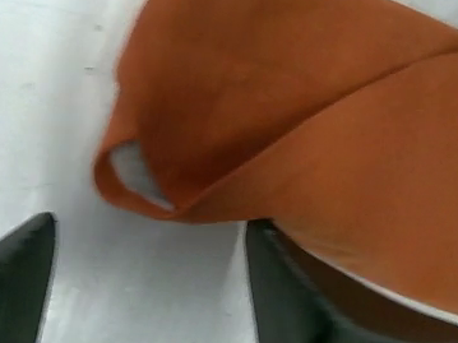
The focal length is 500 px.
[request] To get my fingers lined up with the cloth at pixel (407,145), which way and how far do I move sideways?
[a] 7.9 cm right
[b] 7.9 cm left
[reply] [a]
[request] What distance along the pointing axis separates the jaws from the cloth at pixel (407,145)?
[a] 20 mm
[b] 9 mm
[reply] [a]
